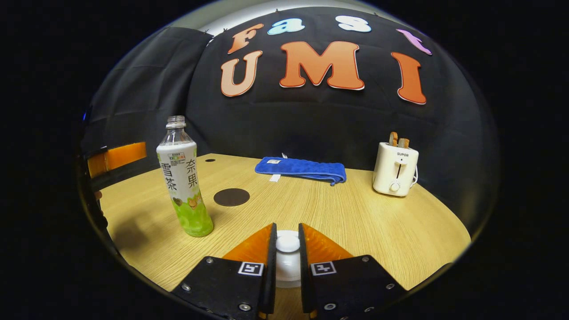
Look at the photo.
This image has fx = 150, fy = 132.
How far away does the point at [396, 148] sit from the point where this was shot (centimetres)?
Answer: Around 31.1 cm
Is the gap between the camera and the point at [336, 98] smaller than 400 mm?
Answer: No
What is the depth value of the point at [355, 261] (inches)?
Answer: Around 2.5 in
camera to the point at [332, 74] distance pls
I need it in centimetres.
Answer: Around 48.2 cm
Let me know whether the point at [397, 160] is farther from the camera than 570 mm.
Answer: No
